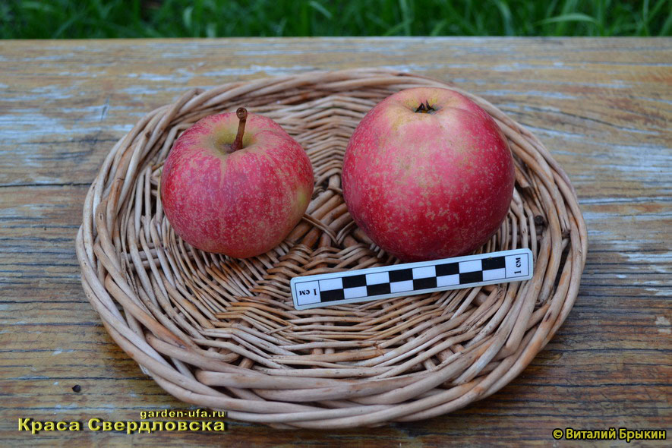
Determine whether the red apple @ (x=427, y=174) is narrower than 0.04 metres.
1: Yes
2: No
2
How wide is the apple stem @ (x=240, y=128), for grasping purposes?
0.003 metres
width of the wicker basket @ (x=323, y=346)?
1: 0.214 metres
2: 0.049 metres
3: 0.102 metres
1
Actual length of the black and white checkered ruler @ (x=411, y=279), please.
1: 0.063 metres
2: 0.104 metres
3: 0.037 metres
2
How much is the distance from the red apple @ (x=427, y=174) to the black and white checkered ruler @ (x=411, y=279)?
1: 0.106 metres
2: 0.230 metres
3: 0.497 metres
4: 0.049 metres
4
